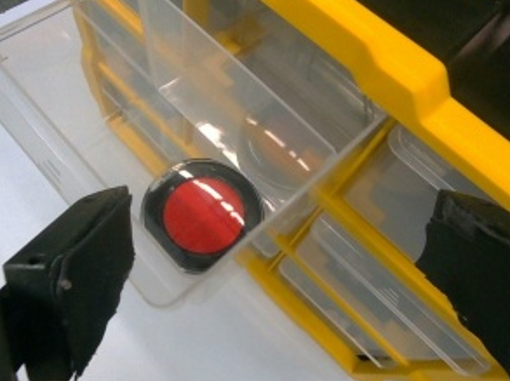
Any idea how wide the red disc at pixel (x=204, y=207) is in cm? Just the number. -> 4.0
